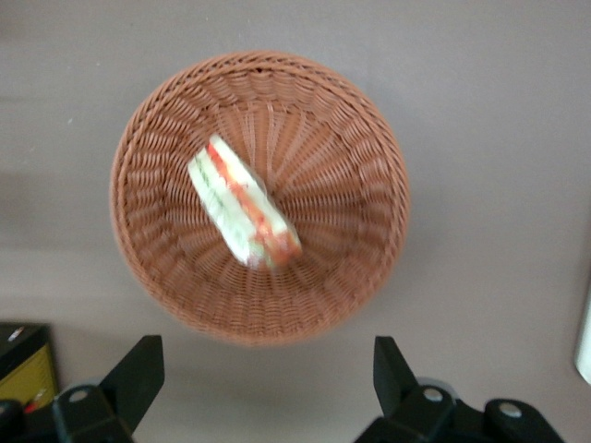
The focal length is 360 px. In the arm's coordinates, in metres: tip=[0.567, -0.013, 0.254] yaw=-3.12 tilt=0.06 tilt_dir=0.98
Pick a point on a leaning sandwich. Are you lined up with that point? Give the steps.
Leaning sandwich: at (244, 202)
Going straight down, the gripper lands at: (288, 254)
Offset right in the picture ≈ -0.038 m
Offset up in the picture ≈ 0.040 m
Picture right, in the arm's axes = (cos(yaw), sin(yaw)) = (cos(-3.12), sin(-3.12)) = (-1.000, -0.022)
Picture up, in the arm's axes = (-sin(yaw), cos(yaw)) = (0.022, -1.000)
Move = offset right * picture right + offset up * picture up = -0.038 * (-1.000, -0.022) + 0.040 * (0.022, -1.000) = (0.039, -0.039) m
Goal = tip + move = (0.567, -0.013) + (0.039, -0.039) = (0.606, -0.052) m
Length of the move = sqrt(0.039^2 + (-0.039)^2) = 0.055 m
Lined up (within 0.02 m)? 0.055 >= 0.02, so no
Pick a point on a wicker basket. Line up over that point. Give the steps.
Wicker basket: at (364, 268)
Going straight down, the gripper lands at: (288, 254)
Offset right in the picture ≈ 0.074 m
Offset up in the picture ≈ -0.040 m
Picture right, in the arm's axes = (cos(yaw), sin(yaw)) = (cos(-3.12), sin(-3.12)) = (-1.000, -0.022)
Picture up, in the arm's axes = (-sin(yaw), cos(yaw)) = (0.022, -1.000)
Move = offset right * picture right + offset up * picture up = 0.074 * (-1.000, -0.022) + (-0.040) * (0.022, -1.000) = (-0.075, 0.038) m
Goal = tip + move = (0.567, -0.013) + (-0.075, 0.038) = (0.492, 0.025) m
Length of the move = sqrt((-0.075)^2 + 0.038^2) = 0.084 m
Lined up before the move (within 0.02 m)? 0.084 >= 0.02, so no
